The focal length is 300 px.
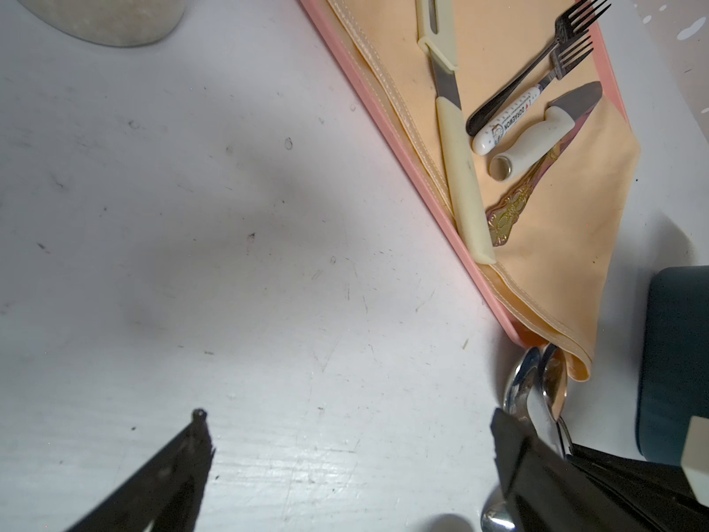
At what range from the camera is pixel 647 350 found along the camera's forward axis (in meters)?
0.35

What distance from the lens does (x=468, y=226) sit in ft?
0.62

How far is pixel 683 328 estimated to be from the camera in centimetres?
32.7

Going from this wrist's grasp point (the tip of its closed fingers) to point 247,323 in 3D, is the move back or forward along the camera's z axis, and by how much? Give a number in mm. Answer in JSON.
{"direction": "forward", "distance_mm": 44}

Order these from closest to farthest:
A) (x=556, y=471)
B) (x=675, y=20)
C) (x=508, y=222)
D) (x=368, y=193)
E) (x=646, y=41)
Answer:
(x=556, y=471), (x=368, y=193), (x=508, y=222), (x=646, y=41), (x=675, y=20)

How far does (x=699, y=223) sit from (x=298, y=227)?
2.111 ft

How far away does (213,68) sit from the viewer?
0.432ft

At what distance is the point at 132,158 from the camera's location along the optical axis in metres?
0.12

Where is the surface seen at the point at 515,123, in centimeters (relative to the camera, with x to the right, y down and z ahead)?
(11.6, -9.7, 21.5)

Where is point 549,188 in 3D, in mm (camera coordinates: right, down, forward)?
(165, -62, 254)

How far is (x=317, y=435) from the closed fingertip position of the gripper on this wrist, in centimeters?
7.3

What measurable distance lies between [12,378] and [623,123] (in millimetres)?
461

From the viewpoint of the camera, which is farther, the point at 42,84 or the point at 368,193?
the point at 368,193

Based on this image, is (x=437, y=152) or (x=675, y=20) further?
(x=675, y=20)

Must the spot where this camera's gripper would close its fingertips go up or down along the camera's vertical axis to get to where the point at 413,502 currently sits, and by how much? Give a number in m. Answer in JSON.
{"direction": "down", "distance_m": 0.090}

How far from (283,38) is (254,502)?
0.21m

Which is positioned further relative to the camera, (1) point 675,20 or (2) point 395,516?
(1) point 675,20

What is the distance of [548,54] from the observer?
9.92 inches

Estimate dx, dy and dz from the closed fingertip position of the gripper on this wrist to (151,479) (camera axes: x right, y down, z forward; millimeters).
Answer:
(-48, -1, -25)

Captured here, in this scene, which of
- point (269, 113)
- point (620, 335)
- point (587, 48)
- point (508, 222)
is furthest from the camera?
point (620, 335)

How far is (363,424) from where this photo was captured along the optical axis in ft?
0.56

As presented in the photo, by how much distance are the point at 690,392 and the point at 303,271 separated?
16.57 inches

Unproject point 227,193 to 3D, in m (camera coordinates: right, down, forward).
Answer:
(-0.058, -0.031, 0.135)

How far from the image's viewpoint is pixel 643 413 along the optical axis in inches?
13.55

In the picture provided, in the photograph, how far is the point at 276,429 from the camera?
148 mm

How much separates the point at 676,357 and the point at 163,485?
0.47 meters

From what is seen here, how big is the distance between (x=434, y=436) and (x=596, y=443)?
0.753 feet
